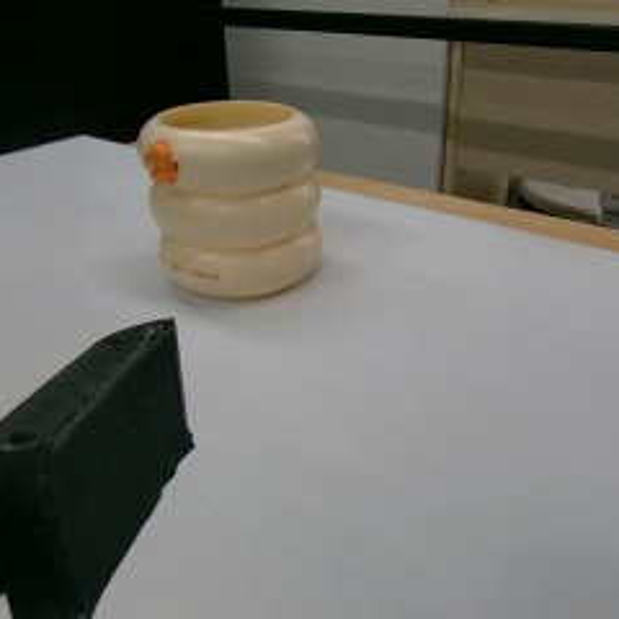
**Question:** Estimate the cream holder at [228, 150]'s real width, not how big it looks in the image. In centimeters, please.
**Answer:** 9.5 centimeters

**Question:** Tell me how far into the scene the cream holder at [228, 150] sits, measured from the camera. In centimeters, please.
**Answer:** 28.8 centimeters

